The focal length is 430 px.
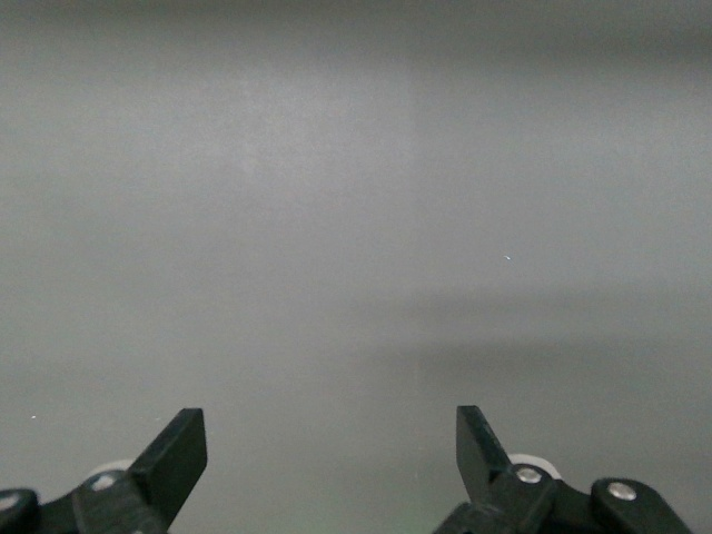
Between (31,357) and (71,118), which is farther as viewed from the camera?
(31,357)

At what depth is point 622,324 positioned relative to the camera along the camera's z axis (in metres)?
0.583

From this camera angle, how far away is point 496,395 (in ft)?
1.985

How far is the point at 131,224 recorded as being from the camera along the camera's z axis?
0.577 meters

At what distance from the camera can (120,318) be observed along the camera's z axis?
60.0cm

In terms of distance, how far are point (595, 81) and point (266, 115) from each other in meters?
0.415

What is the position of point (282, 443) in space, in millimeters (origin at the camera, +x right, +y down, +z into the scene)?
(-113, 250, 627)

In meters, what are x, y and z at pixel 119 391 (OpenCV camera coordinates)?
(-0.347, 0.172, 0.619)

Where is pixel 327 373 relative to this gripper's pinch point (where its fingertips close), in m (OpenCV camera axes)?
(-0.034, 0.080, 0.442)

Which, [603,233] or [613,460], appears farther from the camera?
[613,460]

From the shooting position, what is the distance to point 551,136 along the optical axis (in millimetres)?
545

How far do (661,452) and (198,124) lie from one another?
30.91 inches

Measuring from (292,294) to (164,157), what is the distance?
0.245 m

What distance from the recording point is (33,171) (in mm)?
568

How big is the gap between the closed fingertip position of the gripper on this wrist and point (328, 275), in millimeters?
424

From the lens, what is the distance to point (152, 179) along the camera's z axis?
567 millimetres

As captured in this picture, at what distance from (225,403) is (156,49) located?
48.1 cm

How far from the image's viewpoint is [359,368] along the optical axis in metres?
0.604

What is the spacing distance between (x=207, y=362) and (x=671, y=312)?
0.643 m

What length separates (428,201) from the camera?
56.3 cm

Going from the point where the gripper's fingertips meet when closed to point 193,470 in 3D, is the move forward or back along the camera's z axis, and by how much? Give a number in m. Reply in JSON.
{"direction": "back", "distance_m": 0.024}

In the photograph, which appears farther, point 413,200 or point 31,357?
point 31,357

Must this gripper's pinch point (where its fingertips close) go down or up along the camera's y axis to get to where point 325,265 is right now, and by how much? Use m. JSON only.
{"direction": "up", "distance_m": 0.071}

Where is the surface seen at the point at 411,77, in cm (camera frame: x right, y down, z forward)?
(6.5, -24.3, 53.7)

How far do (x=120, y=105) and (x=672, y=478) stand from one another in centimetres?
92.2
